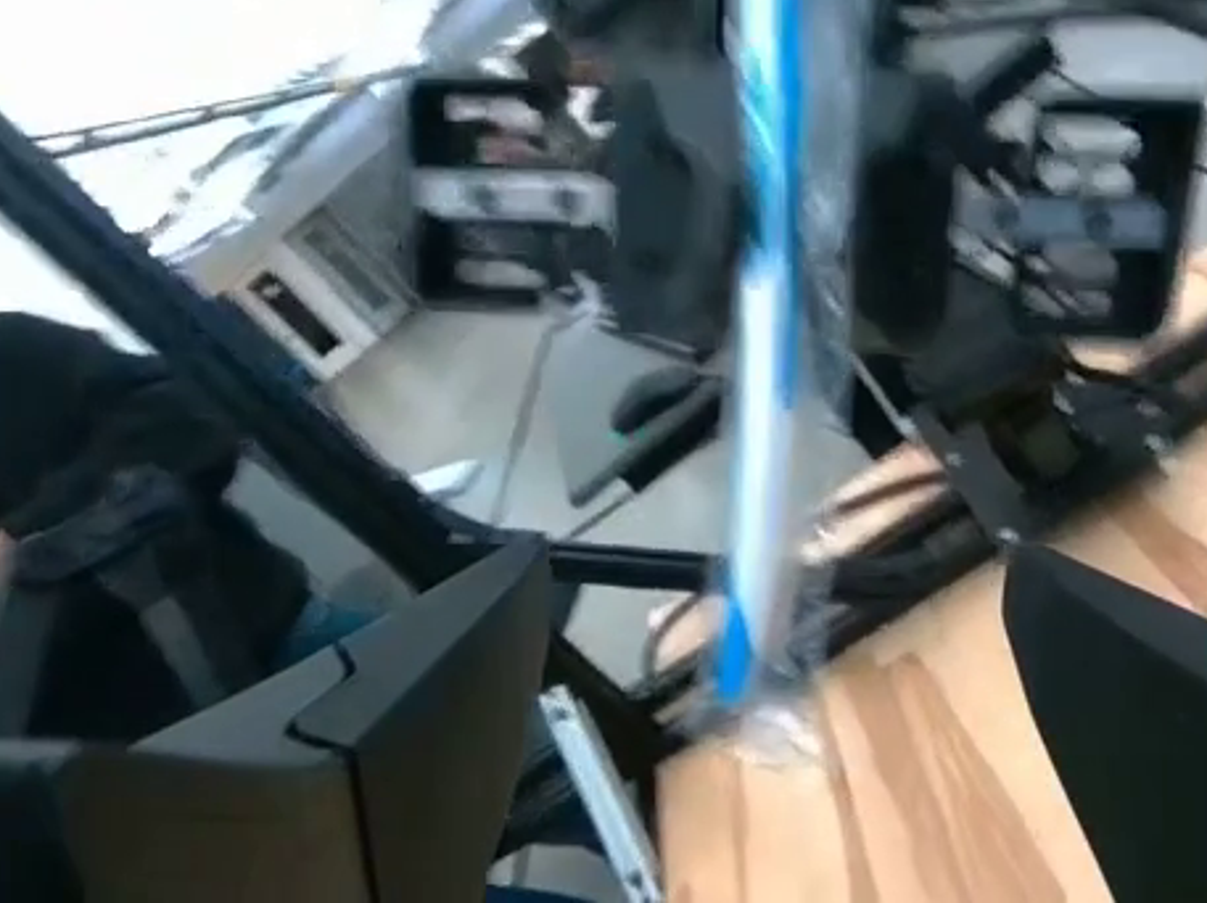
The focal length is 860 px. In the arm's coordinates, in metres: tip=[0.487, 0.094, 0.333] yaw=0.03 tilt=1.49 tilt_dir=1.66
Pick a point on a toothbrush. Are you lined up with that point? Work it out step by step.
Toothbrush: at (761, 349)
Going straight down, the gripper lands: below the picture
Gap right in the picture ≈ 0.011 m
Gap up in the picture ≈ 0.033 m
Picture right, in the arm's axes = (cos(yaw), sin(yaw)) = (cos(0.03), sin(0.03)) = (1.000, 0.030)
Picture up, in the arm's axes = (-sin(yaw), cos(yaw)) = (-0.030, 1.000)
Move = gap right × picture right + gap up × picture up = 0.011 × (1.000, 0.030) + 0.033 × (-0.030, 1.000) = (0.010, 0.033) m
New position = tip + move = (0.487, 0.094) + (0.010, 0.033) = (0.497, 0.127) m
Length of the move = √(0.010² + 0.033²) = 0.034 m
Lined up (within 0.02 m)? 0.034 ≥ 0.02, so no
